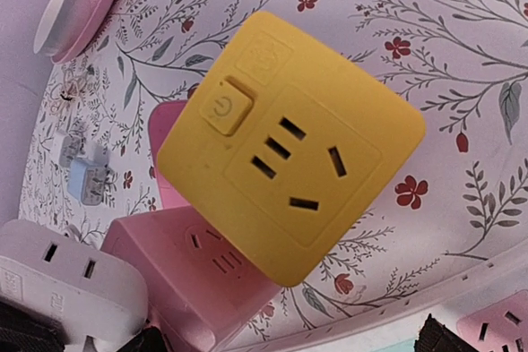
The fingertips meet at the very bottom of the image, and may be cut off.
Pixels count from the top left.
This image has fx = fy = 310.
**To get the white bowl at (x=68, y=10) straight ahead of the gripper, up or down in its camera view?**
Up

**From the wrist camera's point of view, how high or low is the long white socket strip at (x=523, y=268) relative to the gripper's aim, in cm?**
Up 1.9 cm

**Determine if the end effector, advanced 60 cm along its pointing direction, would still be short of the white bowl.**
Nope

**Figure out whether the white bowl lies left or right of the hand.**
Left

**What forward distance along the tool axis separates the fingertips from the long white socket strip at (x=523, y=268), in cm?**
About 0.9 cm

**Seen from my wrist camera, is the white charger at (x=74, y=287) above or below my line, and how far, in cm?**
Up 3.6 cm

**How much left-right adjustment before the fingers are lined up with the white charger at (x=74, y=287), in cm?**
Left 5.8 cm

